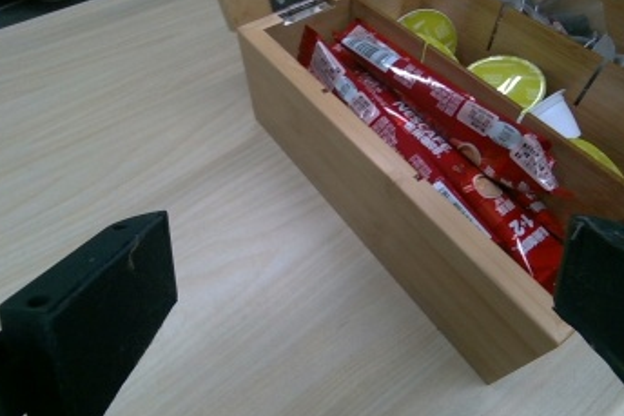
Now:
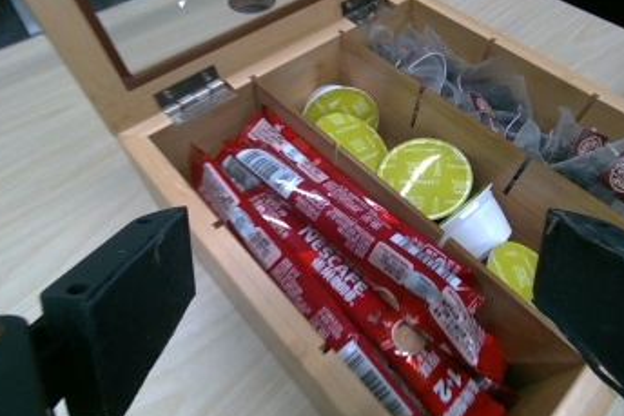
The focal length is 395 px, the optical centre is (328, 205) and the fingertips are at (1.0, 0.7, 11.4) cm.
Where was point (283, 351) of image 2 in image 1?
[382, 178]
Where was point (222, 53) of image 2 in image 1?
out of view
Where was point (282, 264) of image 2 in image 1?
[380, 120]
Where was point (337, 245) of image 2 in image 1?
[426, 111]
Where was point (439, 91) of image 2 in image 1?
[520, 11]
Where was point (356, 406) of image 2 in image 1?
[447, 218]
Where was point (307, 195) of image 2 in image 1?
[402, 71]
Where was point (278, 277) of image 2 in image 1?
[377, 130]
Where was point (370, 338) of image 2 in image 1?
[454, 183]
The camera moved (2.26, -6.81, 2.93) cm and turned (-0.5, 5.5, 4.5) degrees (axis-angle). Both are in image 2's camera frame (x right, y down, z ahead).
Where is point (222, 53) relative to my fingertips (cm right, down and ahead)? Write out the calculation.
Match in image 1: out of view, so can't triangulate
Depth by eye ≈ 22.1 cm
Right of the camera = (x − centre x) × depth ÷ focal length = (222 − 328) × 22.1 ÷ 395 = -5.9 cm
Down from the camera = (y − centre y) × depth ÷ focal length = (53 − 205) × 22.1 ÷ 395 = -8.5 cm
Offset = (right, down, depth) − fingertips = (-5.9, -8.5, 22.1) − (1.0, 0.7, 11.4) = (-6.9, -9.2, 10.7) cm
Between the fingers? no
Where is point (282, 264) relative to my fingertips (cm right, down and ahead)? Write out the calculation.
Match in image 1: (380, 120)
Lens distortion: small
Corrected for the turn = (380, 120) rotated by (0.5, -5.5, -4.5) degrees = (335, 115)
Disparity in y = 115 − 264 = -149 px
Pixels from centre = 115 − 205 = -90 px
Depth = (focal length × move down − pixels from centre × move ahead) ÷ disparity = (395 × (-6.81) − (-90) × 2.93) ÷ (-149) = (-2689.95 − (-263.7)) ÷ (-149) = -2426.25 ÷ (-149) = 16.3 cm
Right of the camera = (x − centre x) × depth ÷ focal length = (282 − 328) × 16.3 ÷ 395 = -1.9 cm
Down from the camera = (y − centre y) × depth ÷ focal length = (264 − 205) × 16.3 ÷ 395 = 2.4 cm
Offset = (right, down, depth) − fingertips = (-1.9, 2.4, 16.3) − (1.0, 0.7, 11.4) = (-2.9, 1.7, 4.9) cm
Between the fingers? no
